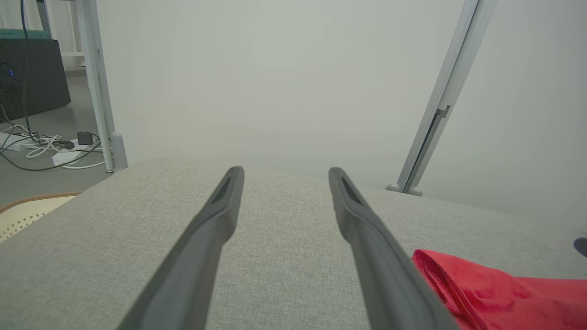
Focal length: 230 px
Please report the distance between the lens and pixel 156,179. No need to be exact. It's 0.37 meters away.
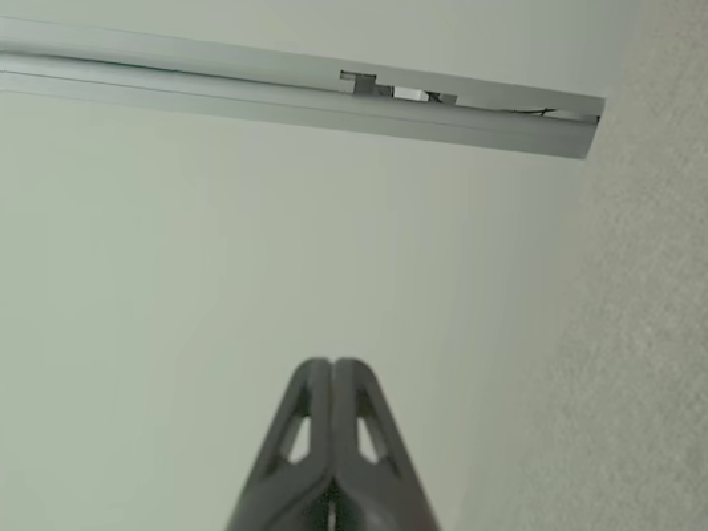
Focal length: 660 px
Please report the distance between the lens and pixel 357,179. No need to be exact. It's 0.71 meters away.
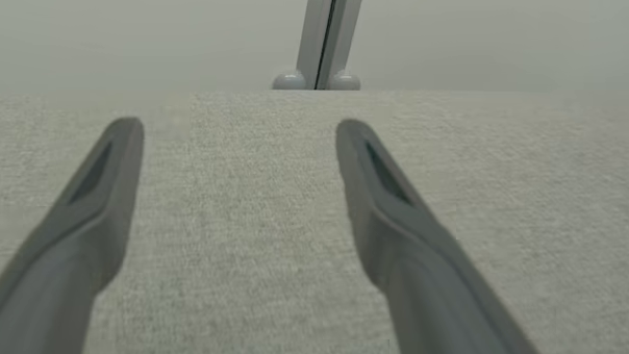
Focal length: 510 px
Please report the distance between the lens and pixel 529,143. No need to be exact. It's 0.28 meters away.
